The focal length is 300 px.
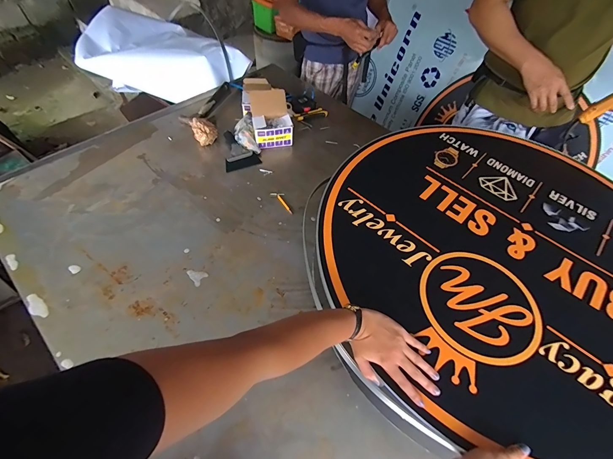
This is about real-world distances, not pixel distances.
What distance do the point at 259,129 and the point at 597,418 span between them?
1060 mm

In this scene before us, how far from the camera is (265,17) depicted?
2.27 metres

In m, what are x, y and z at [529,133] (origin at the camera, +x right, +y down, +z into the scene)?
(0.826, -0.356, 1.109)

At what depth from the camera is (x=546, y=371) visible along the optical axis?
54.5 centimetres

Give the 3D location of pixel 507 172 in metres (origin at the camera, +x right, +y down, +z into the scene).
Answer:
(0.574, -0.162, 0.856)

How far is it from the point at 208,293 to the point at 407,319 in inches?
20.02

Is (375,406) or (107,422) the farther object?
(375,406)

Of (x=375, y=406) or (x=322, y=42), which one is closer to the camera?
(x=375, y=406)

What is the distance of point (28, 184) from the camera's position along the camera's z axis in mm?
929

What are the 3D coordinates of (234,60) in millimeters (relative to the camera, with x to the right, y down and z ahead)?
(-333, -779, 1382)

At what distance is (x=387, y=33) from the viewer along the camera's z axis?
119.5 cm

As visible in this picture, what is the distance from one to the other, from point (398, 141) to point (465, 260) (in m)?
0.41

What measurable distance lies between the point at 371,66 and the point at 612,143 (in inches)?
52.90

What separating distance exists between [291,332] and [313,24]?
1128 mm

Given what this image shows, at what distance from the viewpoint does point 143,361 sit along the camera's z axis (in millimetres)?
241

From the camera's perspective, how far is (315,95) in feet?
4.12

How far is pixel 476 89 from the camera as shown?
1.14 m

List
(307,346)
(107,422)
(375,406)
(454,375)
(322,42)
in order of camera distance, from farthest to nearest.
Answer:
(322,42) → (375,406) → (454,375) → (307,346) → (107,422)

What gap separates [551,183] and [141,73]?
1.79m

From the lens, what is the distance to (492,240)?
2.345ft

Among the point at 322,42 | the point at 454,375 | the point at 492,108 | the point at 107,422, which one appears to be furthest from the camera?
the point at 322,42

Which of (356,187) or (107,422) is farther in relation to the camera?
(356,187)

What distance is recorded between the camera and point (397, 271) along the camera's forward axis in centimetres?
83.0
